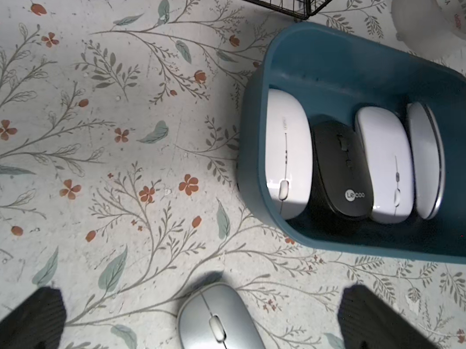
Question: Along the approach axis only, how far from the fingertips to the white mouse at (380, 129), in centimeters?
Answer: 20.1 centimeters

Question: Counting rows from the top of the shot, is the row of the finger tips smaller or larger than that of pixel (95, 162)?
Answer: larger

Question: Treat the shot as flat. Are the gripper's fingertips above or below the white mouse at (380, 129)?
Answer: below

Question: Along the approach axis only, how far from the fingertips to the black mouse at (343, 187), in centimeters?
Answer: 14.6 centimeters

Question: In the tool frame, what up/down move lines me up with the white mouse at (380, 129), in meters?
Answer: 0.040 meters down

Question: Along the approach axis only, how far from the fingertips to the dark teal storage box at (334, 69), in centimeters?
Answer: 21.8 centimeters

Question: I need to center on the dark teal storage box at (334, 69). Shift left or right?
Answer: right

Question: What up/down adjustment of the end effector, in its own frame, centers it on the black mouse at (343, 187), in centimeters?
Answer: 6.6 centimeters down

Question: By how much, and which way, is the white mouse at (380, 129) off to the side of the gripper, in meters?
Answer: 0.182 meters right

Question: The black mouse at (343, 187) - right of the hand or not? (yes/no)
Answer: yes

